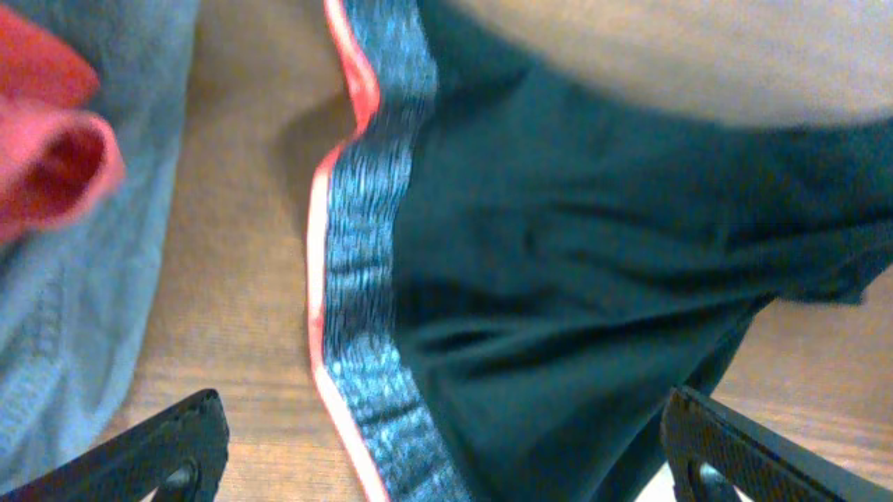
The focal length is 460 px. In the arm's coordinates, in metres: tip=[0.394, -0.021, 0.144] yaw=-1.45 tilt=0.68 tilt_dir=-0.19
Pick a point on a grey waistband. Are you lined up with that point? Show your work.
Grey waistband: pixel (366, 279)
Going straight down, the gripper lands at: (376, 366)
Gap right in the image ≈ -0.007 m
Gap up in the image ≈ 0.046 m
Image right, in the arm's axes = (cos(yaw), sin(yaw)) = (cos(-1.45), sin(-1.45)) = (0.121, -0.993)
Image up, in the arm's axes = (-sin(yaw), cos(yaw)) = (0.993, 0.121)
Move = gap right × image right + gap up × image up = -0.007 × (0.121, -0.993) + 0.046 × (0.993, 0.121) = (0.045, 0.013) m
Target = tip + move = (0.394, -0.021) + (0.045, 0.013) = (0.439, -0.008) m
Distance to move = √(0.045² + 0.013²) = 0.047 m
Lined up (within 0.02 m)? 0.047 ≥ 0.02, so no
